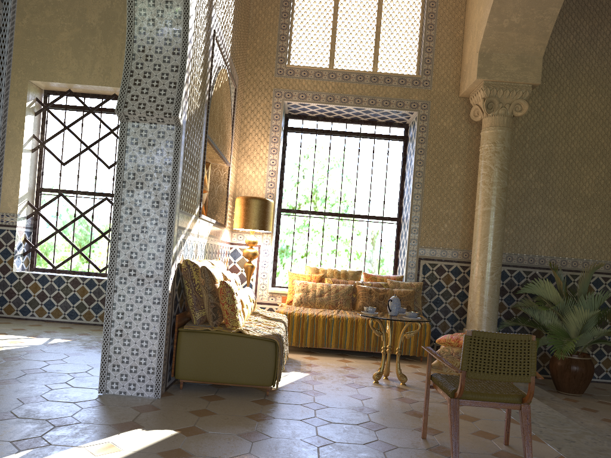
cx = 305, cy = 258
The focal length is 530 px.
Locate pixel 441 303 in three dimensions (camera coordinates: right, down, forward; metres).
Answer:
(2.83, 0.94, 11.00)

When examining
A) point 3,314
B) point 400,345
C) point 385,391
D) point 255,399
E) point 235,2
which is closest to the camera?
point 255,399

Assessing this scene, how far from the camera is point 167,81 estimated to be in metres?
5.94

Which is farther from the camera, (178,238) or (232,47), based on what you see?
(232,47)

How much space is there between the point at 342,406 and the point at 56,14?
10.0 m

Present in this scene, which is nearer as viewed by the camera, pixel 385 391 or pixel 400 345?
pixel 385 391

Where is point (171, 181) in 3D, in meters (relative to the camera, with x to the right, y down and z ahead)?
(-1.51, -0.87, 5.96)

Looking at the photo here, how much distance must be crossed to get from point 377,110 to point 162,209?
6574 millimetres

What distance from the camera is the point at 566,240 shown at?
11.0 m

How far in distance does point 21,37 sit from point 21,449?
32.1ft

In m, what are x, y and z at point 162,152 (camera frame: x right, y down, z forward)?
(-1.62, -1.20, 5.98)

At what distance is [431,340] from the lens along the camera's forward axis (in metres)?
11.0

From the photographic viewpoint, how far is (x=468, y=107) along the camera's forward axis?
1102 centimetres

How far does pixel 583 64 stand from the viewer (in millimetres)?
11038

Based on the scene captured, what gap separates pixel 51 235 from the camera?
37.2ft

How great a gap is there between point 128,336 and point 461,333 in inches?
221

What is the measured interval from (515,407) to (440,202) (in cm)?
682

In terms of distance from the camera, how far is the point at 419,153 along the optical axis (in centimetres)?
1101

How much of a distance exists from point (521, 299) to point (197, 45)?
8150 mm

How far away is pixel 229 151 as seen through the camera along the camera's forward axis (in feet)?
31.8

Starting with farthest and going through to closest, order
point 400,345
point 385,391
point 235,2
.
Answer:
point 235,2 → point 400,345 → point 385,391

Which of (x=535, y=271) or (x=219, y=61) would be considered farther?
(x=535, y=271)

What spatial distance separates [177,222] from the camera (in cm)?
624
